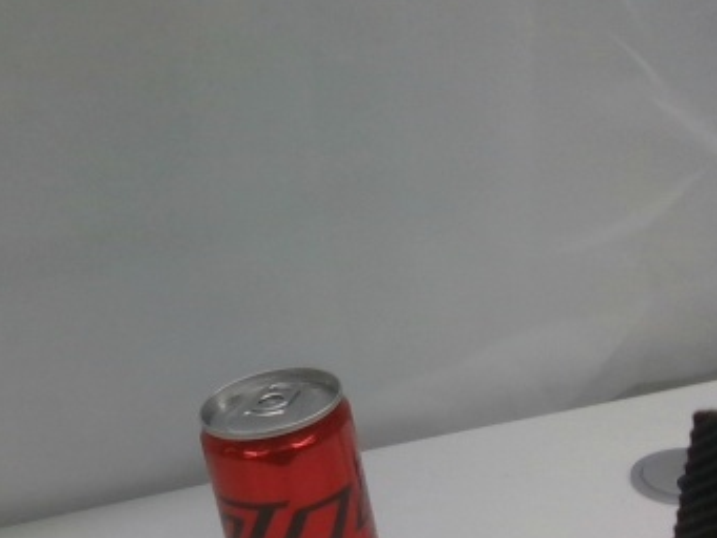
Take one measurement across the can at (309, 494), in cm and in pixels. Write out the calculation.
Physical span ≈ 4.9 cm
Endpoints: (219, 513), (363, 484)
Span in the image = √((363 − 219)² + (513 − 484)²) = 147 px
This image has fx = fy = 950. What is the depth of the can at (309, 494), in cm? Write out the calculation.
Depth = focal length × physical span ÷ span in the image = 950 × 4.9 ÷ 147 = 31.7 cm
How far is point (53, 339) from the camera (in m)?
0.590
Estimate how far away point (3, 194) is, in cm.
56.5
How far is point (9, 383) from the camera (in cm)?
59.6
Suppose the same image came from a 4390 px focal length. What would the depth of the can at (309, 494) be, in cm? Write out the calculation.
Depth = focal length × physical span ÷ span in the image = 4390 × 4.9 ÷ 147 = 146.3 cm
